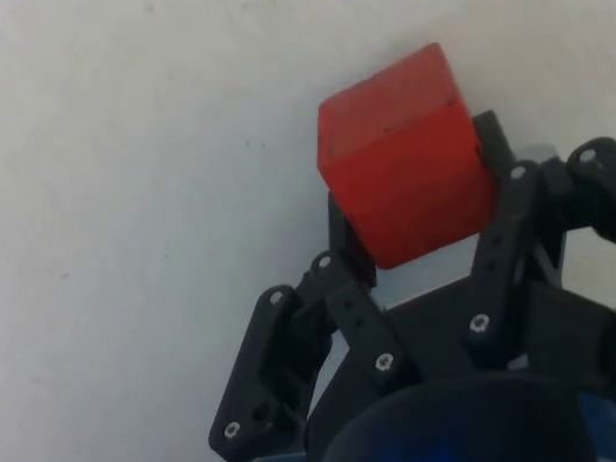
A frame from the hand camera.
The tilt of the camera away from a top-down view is 31 degrees.
